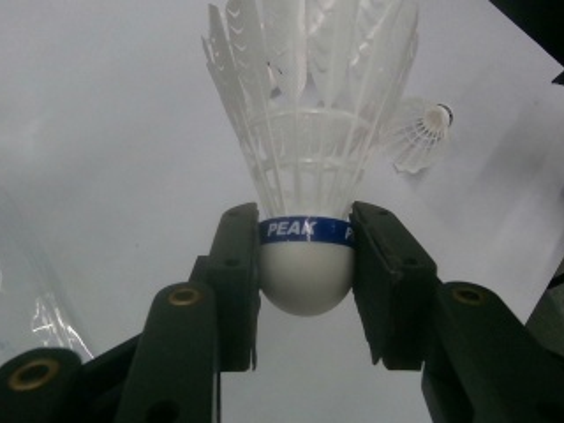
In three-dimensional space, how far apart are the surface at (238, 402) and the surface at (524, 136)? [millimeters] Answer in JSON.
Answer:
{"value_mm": 375}
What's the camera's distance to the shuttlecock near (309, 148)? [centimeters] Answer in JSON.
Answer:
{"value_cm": 8.0}
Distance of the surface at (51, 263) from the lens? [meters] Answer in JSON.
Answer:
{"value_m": 0.236}
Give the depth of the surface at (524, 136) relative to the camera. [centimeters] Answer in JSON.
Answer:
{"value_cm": 39.9}
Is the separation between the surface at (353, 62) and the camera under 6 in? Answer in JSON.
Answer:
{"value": true}
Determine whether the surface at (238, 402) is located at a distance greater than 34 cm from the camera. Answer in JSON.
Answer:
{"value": false}
